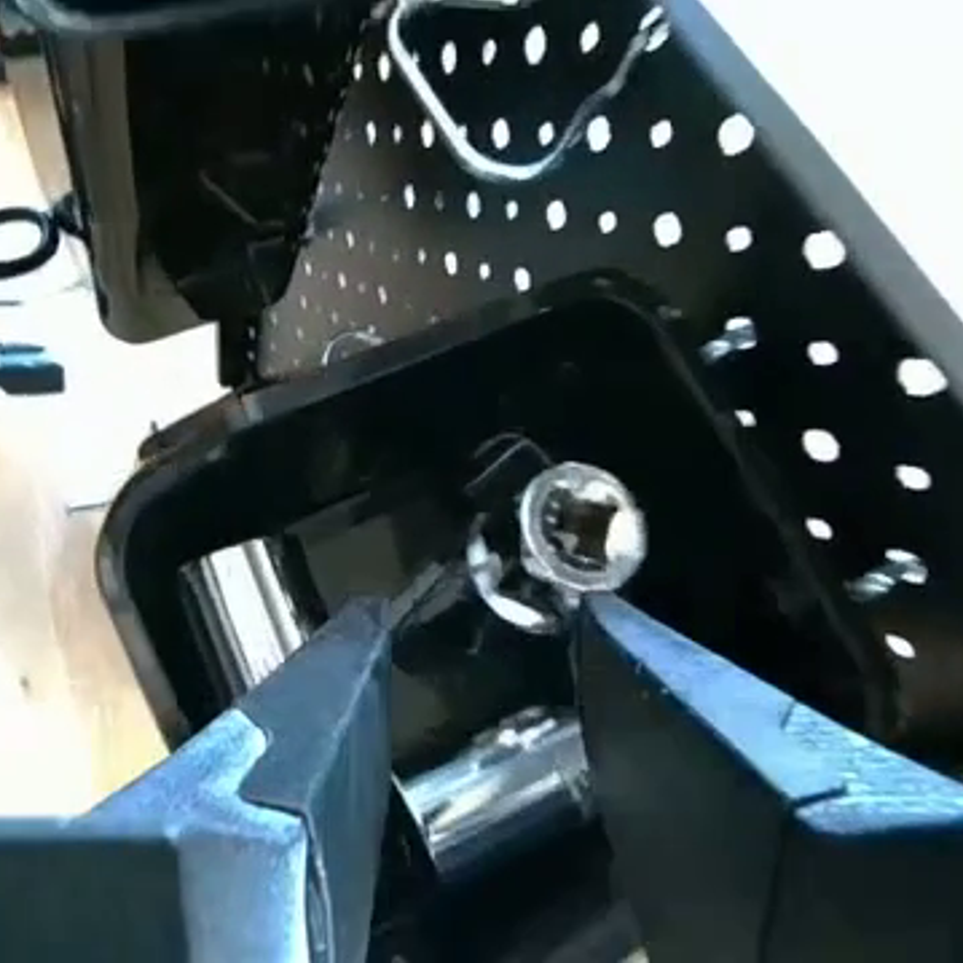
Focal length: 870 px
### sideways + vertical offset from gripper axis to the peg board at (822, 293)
0.054 m right, then 0.036 m up

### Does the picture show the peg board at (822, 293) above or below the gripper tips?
above

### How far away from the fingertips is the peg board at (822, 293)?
0.078 m

